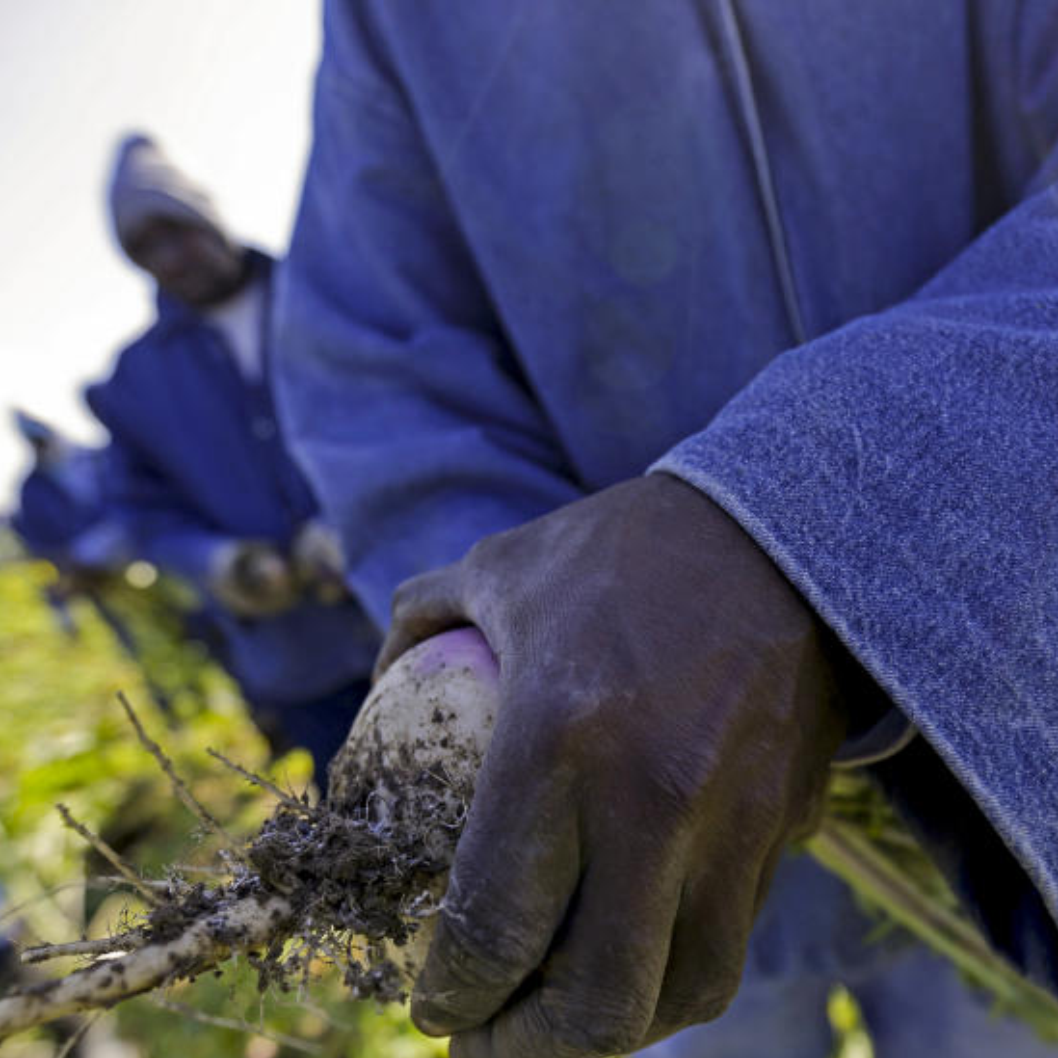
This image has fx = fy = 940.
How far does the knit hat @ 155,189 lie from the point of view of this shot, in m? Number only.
1.49
